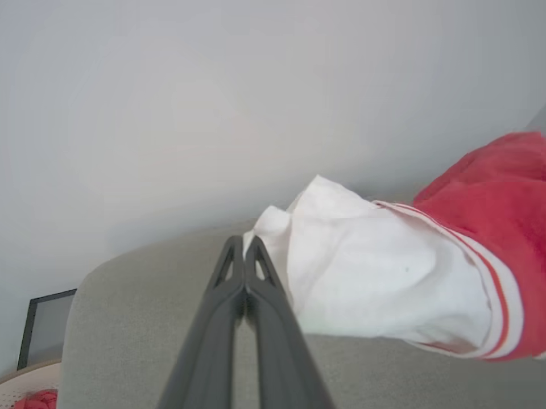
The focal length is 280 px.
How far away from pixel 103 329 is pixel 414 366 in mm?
404

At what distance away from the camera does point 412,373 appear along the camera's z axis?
335 mm

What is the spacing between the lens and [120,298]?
39.4cm

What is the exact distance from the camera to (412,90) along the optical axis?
1.491 feet

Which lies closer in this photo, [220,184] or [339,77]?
[339,77]

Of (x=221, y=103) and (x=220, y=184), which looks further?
(x=220, y=184)

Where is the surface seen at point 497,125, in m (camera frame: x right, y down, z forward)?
(0.454, -0.160, 0.580)

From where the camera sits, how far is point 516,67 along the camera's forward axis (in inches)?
18.34

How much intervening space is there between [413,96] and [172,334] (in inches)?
20.30

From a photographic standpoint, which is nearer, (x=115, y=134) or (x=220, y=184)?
(x=115, y=134)

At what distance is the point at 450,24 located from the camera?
37.3cm

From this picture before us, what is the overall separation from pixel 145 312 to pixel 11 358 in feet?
1.844

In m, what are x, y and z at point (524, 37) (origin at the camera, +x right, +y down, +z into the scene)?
(0.380, -0.252, 0.419)

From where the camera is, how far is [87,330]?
0.370m

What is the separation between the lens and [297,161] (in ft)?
1.725

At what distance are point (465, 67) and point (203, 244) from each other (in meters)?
0.496

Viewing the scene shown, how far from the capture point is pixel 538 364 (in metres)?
0.335

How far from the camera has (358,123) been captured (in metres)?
0.486

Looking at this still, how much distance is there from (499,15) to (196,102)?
0.432 metres

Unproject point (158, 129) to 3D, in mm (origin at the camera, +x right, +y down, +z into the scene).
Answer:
(-168, -110, 393)

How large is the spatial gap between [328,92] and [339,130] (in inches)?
3.44
